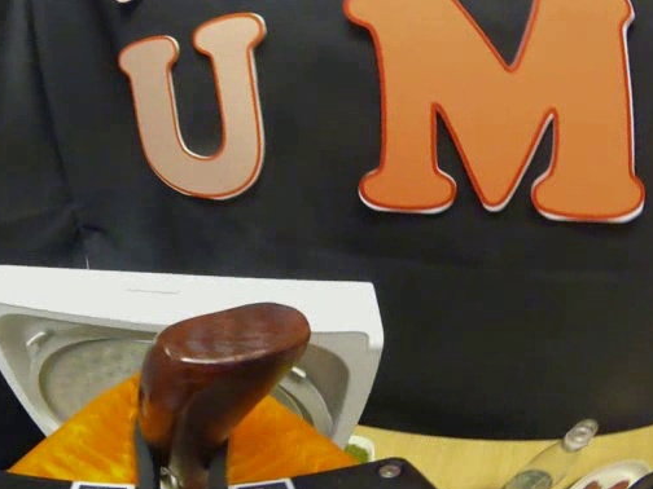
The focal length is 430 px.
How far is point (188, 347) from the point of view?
3.04 inches

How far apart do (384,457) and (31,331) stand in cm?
53.4

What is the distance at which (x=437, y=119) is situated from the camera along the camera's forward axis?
463 mm

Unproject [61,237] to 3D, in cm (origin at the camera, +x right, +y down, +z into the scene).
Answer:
(-51.0, -0.3, 69.4)

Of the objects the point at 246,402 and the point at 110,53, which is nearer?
the point at 246,402

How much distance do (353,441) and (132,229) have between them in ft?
1.831

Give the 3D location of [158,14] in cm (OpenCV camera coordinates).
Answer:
(-23.8, -41.0, 51.9)

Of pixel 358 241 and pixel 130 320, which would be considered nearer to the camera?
pixel 130 320

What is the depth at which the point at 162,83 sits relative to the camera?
0.557 m

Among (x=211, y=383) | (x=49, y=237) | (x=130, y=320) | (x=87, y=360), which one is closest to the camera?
(x=211, y=383)

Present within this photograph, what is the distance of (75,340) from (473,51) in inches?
19.25

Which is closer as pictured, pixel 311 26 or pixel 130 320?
pixel 130 320

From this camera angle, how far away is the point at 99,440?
0.088m

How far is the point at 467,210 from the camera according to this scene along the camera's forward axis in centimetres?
49.0

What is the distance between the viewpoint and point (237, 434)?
10.6cm

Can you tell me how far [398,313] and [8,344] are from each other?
0.474 metres

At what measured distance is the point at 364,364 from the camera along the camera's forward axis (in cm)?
18.3

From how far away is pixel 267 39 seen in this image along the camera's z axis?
0.484m

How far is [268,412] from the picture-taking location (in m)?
0.119

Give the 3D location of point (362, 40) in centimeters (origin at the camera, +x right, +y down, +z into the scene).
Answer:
(6.1, -27.0, 45.1)

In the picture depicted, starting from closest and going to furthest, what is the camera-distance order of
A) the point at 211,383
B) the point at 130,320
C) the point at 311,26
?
the point at 211,383 < the point at 130,320 < the point at 311,26

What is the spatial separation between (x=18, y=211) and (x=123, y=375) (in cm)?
63.9

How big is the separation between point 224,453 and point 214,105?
0.549 metres
